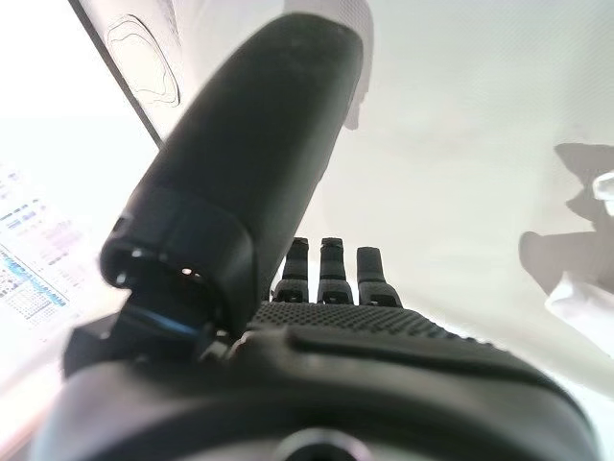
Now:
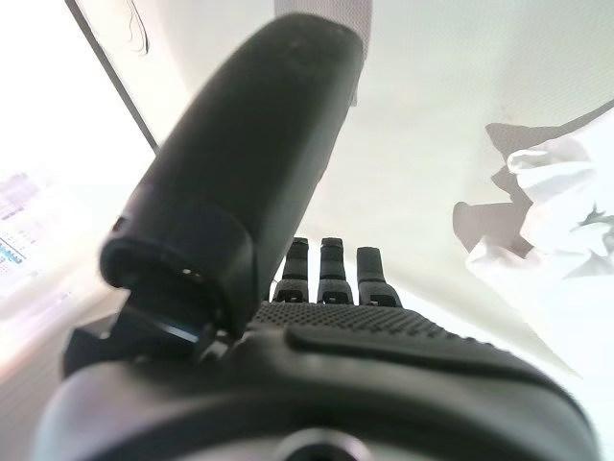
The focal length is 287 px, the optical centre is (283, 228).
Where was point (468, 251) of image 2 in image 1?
[545, 288]
